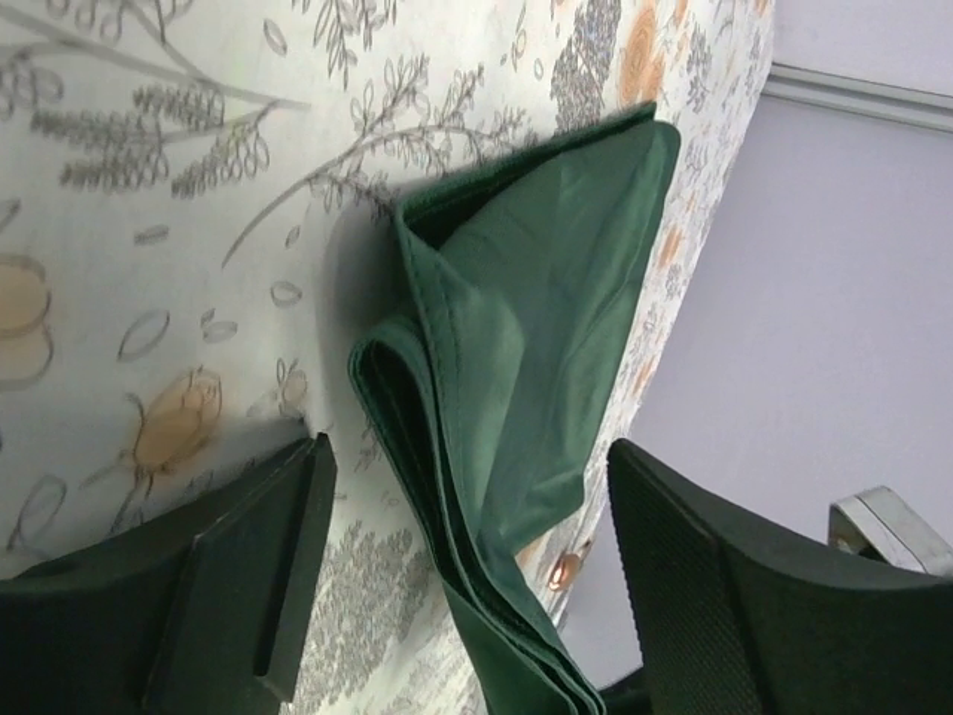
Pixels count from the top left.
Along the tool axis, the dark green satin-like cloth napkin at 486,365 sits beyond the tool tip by 1 inch.
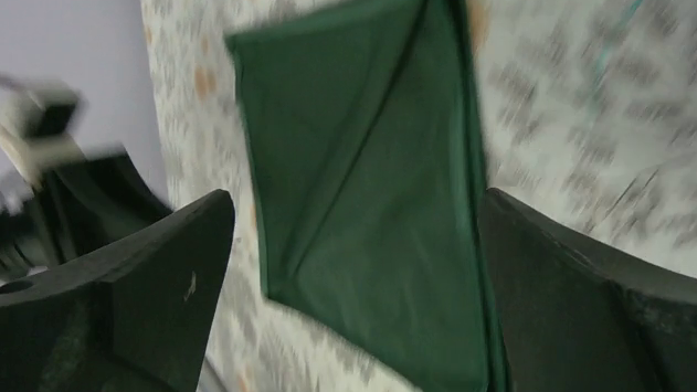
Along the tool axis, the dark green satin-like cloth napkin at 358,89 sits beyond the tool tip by 5 inches.
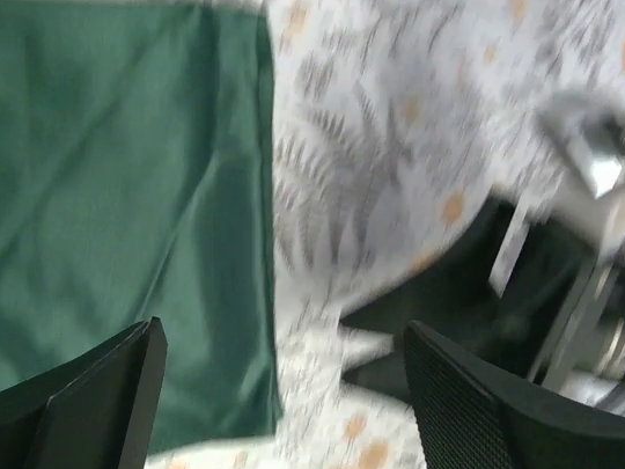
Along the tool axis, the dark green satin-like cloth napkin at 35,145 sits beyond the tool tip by 4 inches.
